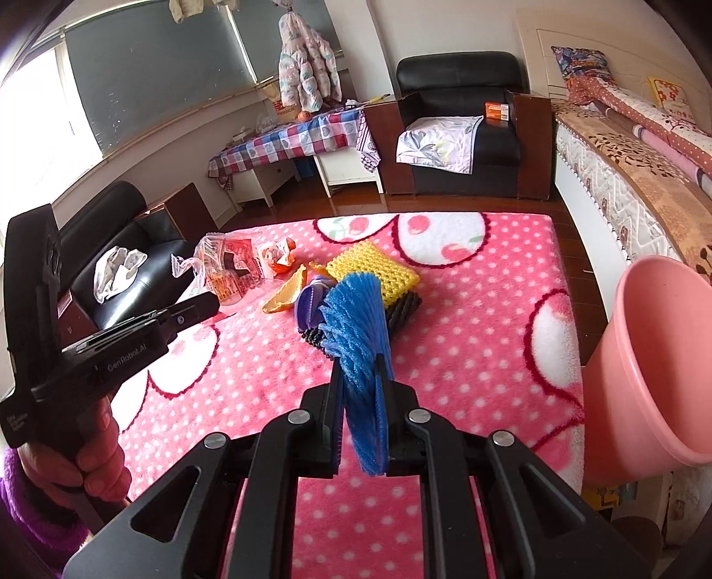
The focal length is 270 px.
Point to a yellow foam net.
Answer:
[374,270]

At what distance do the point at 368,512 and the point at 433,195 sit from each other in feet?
4.935

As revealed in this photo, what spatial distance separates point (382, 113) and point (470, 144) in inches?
17.98

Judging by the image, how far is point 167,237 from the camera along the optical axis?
3.494ft

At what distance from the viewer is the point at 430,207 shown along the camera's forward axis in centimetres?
134.1

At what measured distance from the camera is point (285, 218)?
5.661 feet

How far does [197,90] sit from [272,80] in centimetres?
70.7

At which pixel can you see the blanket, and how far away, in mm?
(467,356), 206 mm

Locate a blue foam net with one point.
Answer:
[354,321]

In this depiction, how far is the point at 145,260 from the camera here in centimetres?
101.1

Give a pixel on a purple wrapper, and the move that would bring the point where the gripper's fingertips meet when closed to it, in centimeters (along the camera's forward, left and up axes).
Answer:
[312,303], offset (7.7, 3.6, 2.9)

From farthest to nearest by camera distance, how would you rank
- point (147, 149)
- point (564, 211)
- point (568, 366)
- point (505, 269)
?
point (147, 149) → point (564, 211) → point (505, 269) → point (568, 366)

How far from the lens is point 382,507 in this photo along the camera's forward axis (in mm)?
140

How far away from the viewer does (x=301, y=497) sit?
15.5 cm

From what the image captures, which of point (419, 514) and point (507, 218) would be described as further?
point (507, 218)

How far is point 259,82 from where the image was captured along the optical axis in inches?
74.05

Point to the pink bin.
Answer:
[650,356]

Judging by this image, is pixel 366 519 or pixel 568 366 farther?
pixel 568 366

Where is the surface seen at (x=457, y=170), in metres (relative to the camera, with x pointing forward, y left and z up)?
(1.162, -0.477, 0.587)

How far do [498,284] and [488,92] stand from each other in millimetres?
1623

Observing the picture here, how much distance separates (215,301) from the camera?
188 mm

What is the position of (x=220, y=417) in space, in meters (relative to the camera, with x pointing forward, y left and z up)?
(0.219, 0.132, -0.119)

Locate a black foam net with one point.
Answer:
(403, 312)
